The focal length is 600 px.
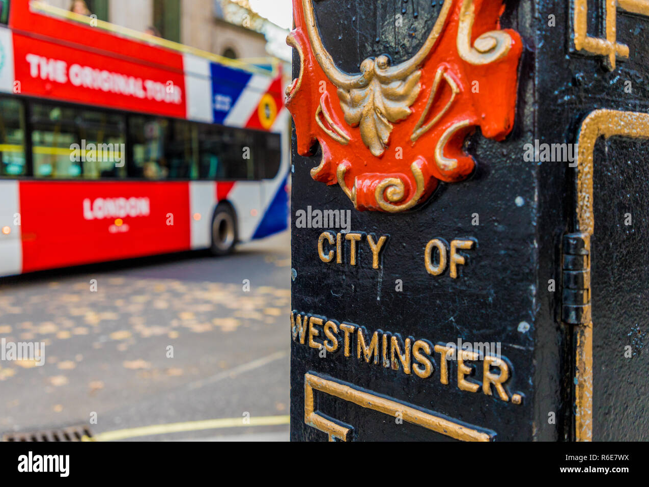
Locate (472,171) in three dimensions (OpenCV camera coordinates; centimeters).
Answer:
(28, -14, 115)

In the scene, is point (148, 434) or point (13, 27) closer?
point (148, 434)

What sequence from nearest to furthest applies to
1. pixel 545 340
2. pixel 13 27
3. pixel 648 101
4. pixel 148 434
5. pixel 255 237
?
pixel 545 340
pixel 648 101
pixel 148 434
pixel 13 27
pixel 255 237

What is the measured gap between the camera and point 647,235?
1318 mm

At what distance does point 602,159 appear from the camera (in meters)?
1.18

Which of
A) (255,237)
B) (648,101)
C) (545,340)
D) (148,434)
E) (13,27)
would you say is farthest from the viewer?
(255,237)

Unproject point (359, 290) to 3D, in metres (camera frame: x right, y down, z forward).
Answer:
(0.08, 0.11, 1.39)

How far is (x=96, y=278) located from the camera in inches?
347

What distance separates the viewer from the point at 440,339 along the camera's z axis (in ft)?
4.05

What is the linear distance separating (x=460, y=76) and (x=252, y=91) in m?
10.7

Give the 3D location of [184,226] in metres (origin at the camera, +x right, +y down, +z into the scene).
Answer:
(-2.42, -0.29, 10.34)

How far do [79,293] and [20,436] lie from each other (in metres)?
4.49

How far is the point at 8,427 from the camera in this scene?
3562 millimetres

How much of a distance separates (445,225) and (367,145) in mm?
247

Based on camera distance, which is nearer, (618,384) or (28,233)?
(618,384)

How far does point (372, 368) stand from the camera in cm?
137

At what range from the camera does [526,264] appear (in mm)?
1089

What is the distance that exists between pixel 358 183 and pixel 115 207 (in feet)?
27.4

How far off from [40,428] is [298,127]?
3.00 meters

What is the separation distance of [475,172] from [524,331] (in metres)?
0.31

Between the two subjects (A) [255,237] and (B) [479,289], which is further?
(A) [255,237]

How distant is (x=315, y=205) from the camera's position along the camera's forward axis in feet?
4.88

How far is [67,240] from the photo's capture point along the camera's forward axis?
8.45 metres
